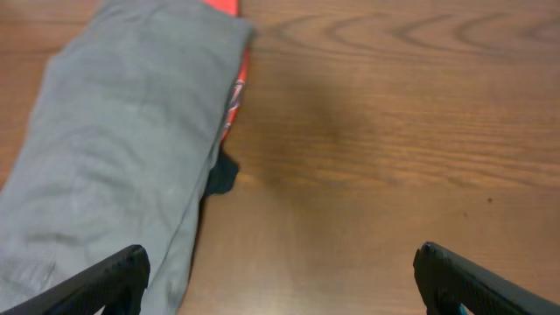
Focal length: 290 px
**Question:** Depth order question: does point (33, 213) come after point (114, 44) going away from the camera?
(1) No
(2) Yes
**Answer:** 1

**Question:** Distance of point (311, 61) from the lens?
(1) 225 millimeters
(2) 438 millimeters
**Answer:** 2

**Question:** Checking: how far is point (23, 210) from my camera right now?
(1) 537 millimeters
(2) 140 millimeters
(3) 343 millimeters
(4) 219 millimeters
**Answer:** 3

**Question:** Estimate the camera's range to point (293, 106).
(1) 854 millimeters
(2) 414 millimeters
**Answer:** 2

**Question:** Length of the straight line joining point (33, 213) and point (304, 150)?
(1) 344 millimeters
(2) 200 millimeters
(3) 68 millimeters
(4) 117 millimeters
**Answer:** 1

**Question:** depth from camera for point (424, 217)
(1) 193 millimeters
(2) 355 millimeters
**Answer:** 2

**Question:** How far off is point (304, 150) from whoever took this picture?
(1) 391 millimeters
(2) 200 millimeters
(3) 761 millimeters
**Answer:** 1

